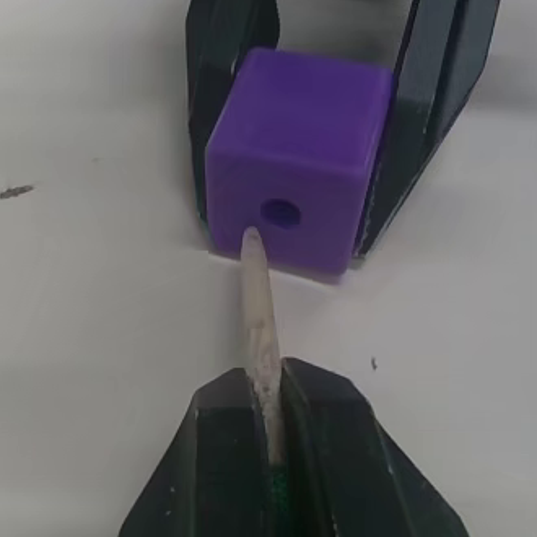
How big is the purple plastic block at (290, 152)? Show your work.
Actual span: about 3.6 cm
Edge pixels: (267, 251), (314, 57)
Span in pixels = sqrt((314 - 267)^2 + (251 - 57)^2) = 200 px
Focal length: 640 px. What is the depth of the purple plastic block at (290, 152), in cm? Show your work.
Depth = focal length * actual span / span in pixels = 640 * 3.6 / 200 = 11.5 cm
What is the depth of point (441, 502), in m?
0.068
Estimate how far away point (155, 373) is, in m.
0.113
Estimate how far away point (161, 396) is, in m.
0.111
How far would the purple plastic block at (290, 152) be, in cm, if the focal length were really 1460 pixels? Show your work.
Depth = focal length * actual span / span in pixels = 1460 * 3.6 / 200 = 26.3 cm
